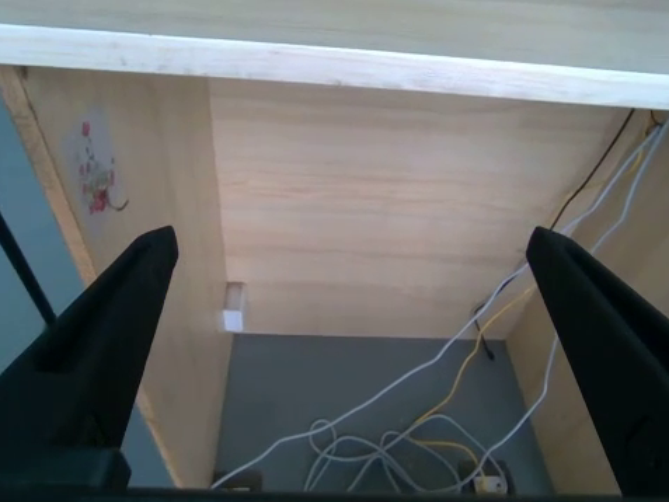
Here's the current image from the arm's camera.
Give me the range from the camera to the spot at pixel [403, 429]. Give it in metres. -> ~1.054 meters
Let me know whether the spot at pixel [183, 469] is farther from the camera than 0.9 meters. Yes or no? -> no
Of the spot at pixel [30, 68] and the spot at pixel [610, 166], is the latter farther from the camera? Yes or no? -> yes
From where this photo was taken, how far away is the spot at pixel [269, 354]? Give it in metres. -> ~1.139 meters
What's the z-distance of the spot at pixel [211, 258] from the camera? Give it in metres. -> ~0.800 meters
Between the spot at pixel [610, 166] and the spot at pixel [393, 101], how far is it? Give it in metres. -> ~0.410 meters
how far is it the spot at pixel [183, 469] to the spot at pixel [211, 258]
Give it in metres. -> ~0.328 meters
